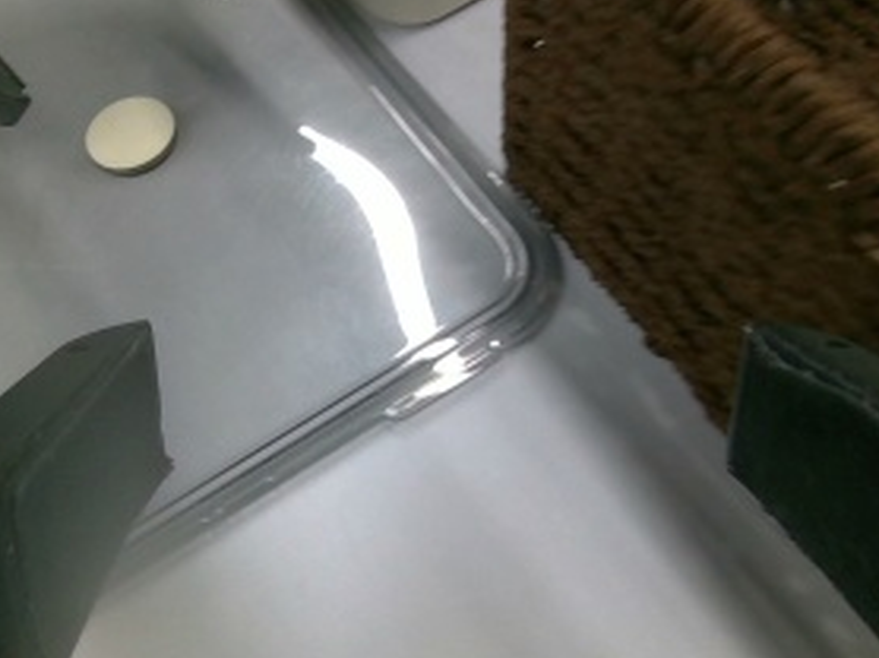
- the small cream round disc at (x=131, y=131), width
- Width-wise, the small cream round disc at (x=131, y=131) comes in at 3.6 cm.
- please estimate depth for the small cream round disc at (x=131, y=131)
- The small cream round disc at (x=131, y=131) is at a depth of 26.5 cm.
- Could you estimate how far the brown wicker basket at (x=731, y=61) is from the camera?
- From the lens, the brown wicker basket at (x=731, y=61) is about 11.7 cm away.
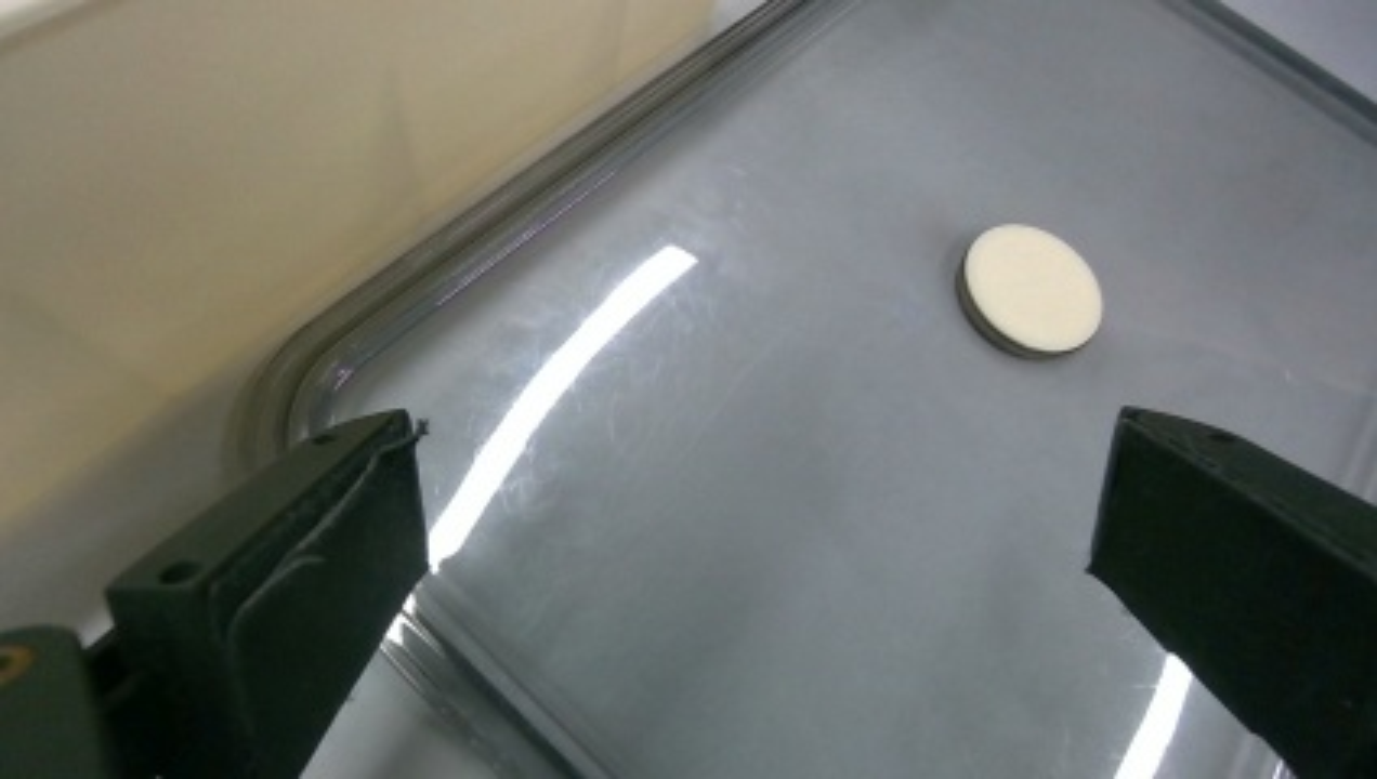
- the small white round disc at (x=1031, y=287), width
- Width-wise, the small white round disc at (x=1031, y=287) comes in at 3.5 cm.
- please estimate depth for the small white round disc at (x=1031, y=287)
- The small white round disc at (x=1031, y=287) is at a depth of 17.0 cm.
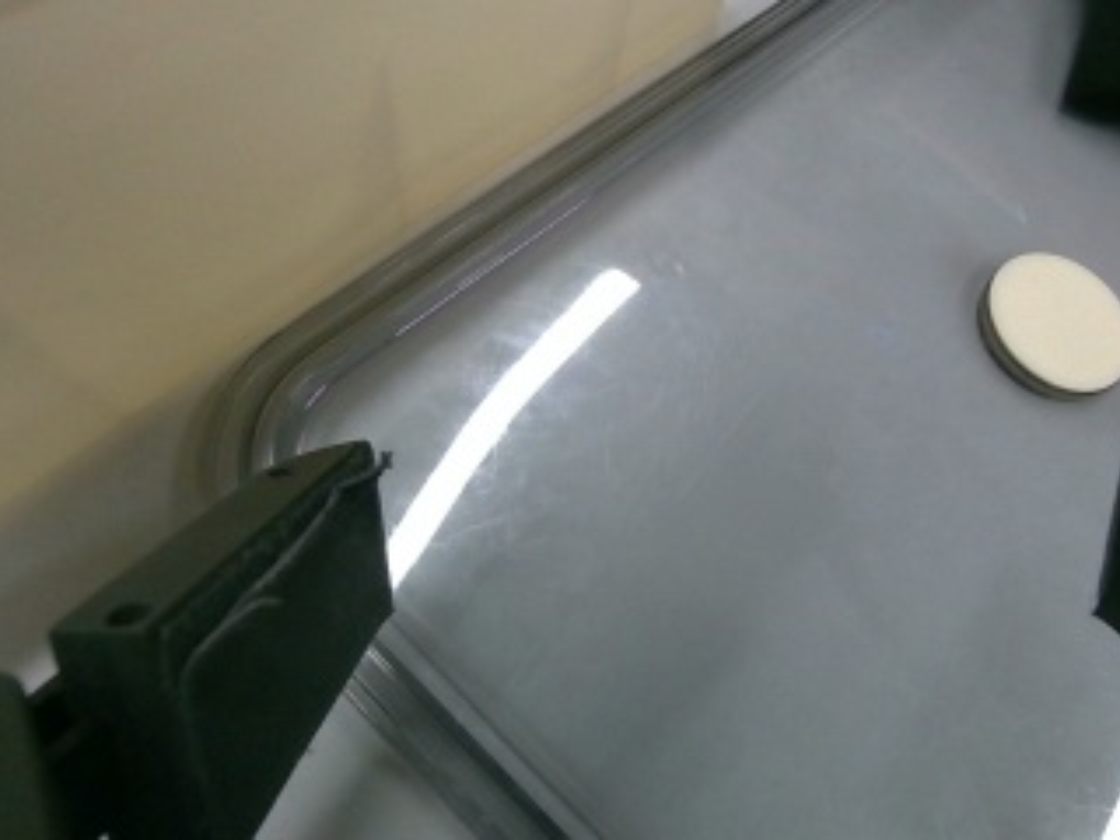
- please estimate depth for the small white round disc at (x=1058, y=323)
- The small white round disc at (x=1058, y=323) is at a depth of 16.9 cm.
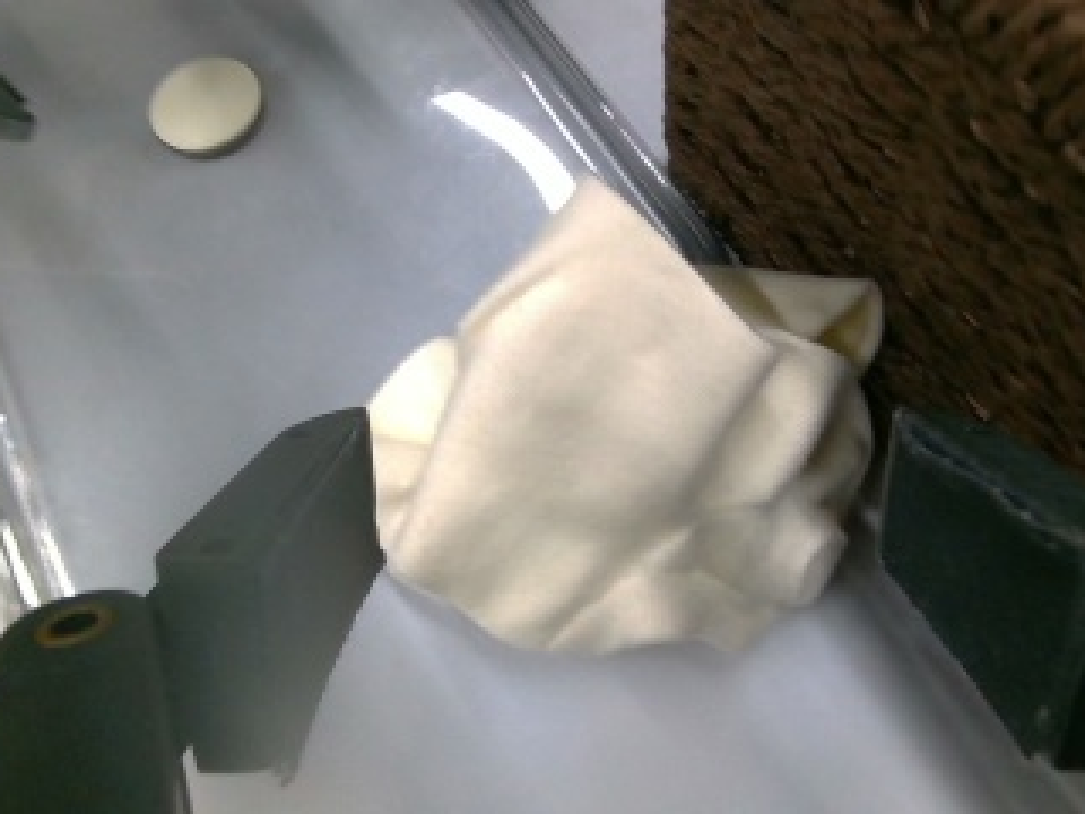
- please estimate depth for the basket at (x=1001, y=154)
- The basket at (x=1001, y=154) is at a depth of 9.8 cm.
